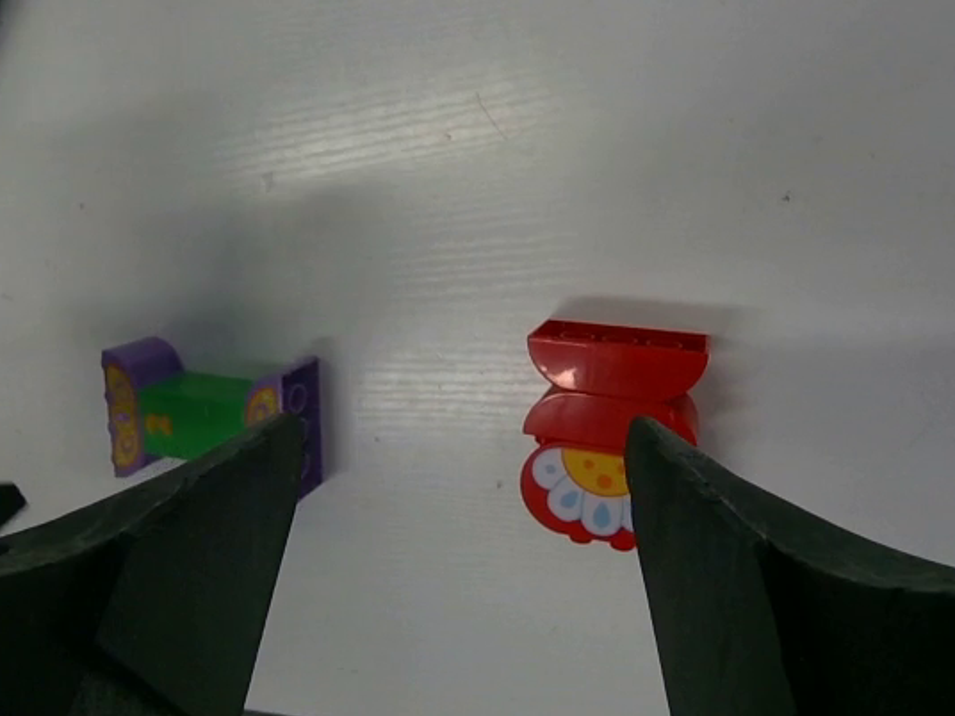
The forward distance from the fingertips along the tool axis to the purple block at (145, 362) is 11.9 cm.
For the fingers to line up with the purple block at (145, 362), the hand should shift 15.5 cm left.
